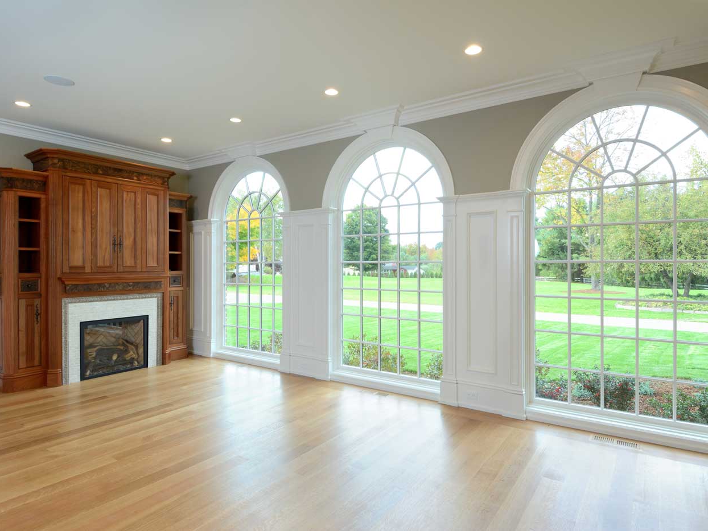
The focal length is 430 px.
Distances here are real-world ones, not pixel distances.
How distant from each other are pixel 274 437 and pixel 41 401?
2672 mm

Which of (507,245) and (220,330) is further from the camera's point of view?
(220,330)

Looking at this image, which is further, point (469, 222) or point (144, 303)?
point (144, 303)

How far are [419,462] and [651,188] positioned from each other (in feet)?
9.17

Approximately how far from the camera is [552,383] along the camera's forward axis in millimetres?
3787

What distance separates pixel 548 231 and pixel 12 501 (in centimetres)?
428

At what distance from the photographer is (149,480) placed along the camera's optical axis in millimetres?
2770

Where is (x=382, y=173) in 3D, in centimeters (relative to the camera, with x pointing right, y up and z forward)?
(32, 104, 485)

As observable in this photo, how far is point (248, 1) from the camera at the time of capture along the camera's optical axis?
263cm

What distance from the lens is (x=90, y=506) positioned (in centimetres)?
250

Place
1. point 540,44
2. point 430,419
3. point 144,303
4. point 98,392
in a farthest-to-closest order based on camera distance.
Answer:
point 144,303, point 98,392, point 430,419, point 540,44

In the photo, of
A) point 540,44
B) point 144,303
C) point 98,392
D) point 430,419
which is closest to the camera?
point 540,44

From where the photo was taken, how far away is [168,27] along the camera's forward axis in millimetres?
2928

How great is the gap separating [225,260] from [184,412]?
2839mm

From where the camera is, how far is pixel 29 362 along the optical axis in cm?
489

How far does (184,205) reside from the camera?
6.56 meters

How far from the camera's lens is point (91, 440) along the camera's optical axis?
342 centimetres

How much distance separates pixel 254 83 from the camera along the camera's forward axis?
385 cm

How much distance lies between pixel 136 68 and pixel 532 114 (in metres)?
3.36

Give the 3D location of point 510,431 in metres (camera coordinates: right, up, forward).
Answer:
(1.28, -1.36, 3.48)

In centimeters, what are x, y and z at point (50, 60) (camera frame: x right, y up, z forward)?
(-235, 159, 342)

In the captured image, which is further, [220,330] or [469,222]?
[220,330]

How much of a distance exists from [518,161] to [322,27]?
201 centimetres
